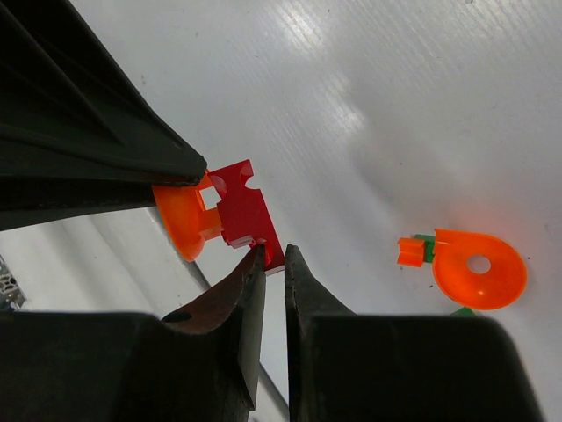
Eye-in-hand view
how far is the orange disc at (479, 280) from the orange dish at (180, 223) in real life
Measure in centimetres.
17.1 centimetres
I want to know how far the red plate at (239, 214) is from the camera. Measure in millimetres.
144 millimetres
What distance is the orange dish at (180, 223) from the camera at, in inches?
5.4 inches
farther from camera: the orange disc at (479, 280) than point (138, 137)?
yes
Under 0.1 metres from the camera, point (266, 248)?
no
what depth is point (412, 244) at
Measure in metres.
0.223 metres
